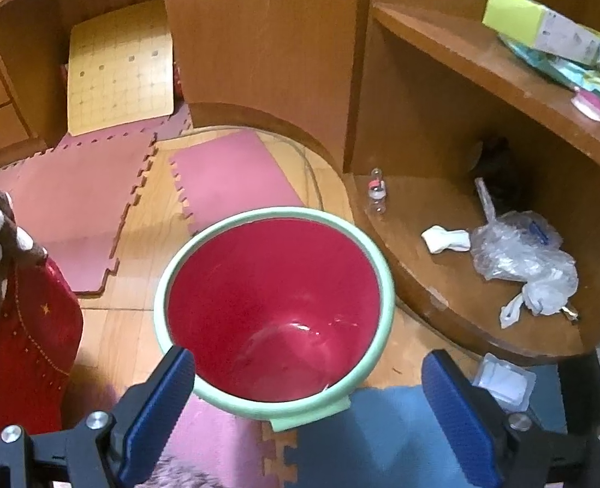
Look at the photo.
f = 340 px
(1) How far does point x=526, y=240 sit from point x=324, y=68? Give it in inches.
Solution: Looks like 18.4 inches.
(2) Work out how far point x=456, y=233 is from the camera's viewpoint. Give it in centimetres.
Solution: Depth: 52.1 centimetres.
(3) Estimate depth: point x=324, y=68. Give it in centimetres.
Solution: About 55.6 centimetres.
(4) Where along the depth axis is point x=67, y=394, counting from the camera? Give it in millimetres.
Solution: Its depth is about 496 millimetres.
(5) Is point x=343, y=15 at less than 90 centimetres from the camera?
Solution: yes
